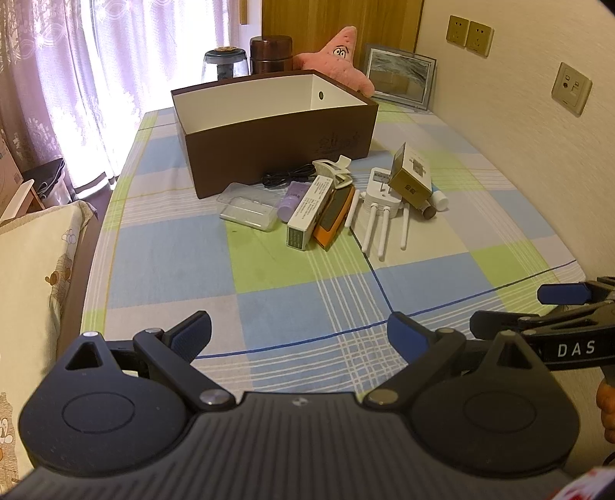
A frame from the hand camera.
Q1. Does the surface at 162,237 lie beyond 55cm of the camera? Write 1 for yes and 0 for no.
A1. 0

Q2. From this vantage point, how far off is the surface at 146,323? (Unit: cm) Roughly is fine. Reply in plain English.
A2. Depth: 29cm.

Q3. Could you work out the distance between the surface at 162,237 and the surface at 421,190? (Unit: cm) Roughly is fine. Reply in plain English.
A3. I'd say 38cm.

Q4. the depth at the surface at 525,305? (Unit: cm) Roughly is fine. Reply in plain English.
A4. Roughly 34cm from the viewpoint.

